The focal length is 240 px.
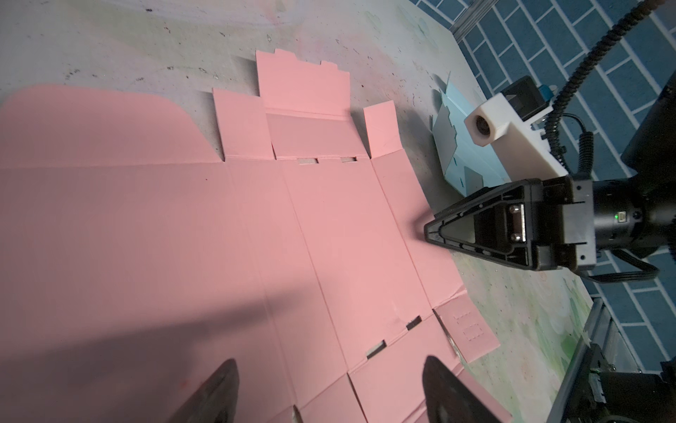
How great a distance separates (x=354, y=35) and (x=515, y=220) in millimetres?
306

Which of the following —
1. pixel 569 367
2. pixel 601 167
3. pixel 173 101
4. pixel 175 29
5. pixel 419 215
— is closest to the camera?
pixel 173 101

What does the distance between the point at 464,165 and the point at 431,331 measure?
0.271 metres

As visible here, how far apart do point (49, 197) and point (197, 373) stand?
0.101 m

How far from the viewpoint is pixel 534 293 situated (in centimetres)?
35.6

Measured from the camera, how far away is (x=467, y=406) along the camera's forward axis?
2.61 inches

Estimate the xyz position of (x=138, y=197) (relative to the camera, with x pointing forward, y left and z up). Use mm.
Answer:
(125, 100, 17)

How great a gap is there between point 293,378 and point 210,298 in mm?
62

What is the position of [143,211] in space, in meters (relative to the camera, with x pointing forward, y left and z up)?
(0.124, 0.097, 0.010)

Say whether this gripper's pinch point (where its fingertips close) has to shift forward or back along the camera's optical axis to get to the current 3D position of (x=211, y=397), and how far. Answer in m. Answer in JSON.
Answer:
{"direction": "back", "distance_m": 0.021}

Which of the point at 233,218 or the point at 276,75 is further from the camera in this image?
the point at 276,75

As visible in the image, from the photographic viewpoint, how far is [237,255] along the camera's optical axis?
0.140 metres

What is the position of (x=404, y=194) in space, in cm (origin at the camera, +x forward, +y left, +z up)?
(24.0, -7.6, 3.4)

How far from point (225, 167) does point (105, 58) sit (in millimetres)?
89

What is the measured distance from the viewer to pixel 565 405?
0.942ft

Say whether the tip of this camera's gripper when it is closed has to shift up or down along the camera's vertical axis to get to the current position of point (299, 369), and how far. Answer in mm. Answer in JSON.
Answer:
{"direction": "down", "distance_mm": 24}

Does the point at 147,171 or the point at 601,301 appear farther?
the point at 601,301

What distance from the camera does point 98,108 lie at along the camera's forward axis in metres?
0.130

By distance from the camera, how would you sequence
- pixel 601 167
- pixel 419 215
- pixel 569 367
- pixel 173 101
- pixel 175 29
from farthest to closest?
pixel 601 167, pixel 569 367, pixel 419 215, pixel 175 29, pixel 173 101

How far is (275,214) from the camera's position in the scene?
0.535 ft

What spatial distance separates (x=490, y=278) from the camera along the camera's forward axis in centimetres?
30.0

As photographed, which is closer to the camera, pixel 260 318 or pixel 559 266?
pixel 260 318

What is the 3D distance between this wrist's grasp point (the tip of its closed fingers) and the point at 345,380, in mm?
68

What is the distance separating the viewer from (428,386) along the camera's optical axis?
0.085 meters

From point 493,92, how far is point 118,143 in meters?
0.835

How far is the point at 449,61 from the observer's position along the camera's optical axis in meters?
0.546

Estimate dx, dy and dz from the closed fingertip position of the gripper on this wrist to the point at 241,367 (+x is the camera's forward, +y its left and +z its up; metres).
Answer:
(0.029, 0.045, -0.015)
